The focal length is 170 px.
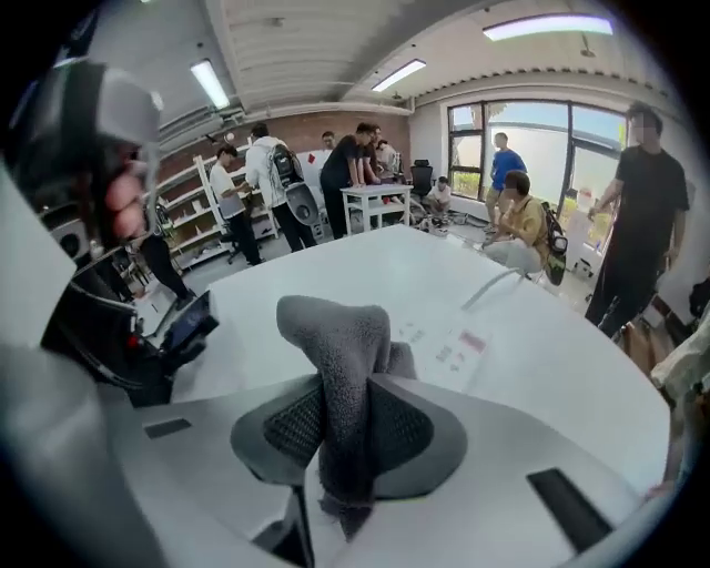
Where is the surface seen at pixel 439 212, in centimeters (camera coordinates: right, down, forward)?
(184.4, -165.3, 308.6)

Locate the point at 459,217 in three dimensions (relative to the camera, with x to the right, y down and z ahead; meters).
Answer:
(2.088, -1.420, 2.766)

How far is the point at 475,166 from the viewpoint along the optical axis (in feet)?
8.340

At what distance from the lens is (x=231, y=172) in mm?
2383

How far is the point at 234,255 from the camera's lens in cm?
267.6

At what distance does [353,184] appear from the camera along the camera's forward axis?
1968 millimetres

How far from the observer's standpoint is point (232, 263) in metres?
2.548

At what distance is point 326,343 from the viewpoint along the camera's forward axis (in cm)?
7.9

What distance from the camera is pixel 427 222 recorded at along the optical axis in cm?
271.5

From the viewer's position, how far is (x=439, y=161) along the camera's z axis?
3023 mm

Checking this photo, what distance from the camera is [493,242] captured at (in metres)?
1.404

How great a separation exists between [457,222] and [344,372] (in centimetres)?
361.4

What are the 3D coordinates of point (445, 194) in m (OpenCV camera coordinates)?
(1.883, -1.945, 2.845)
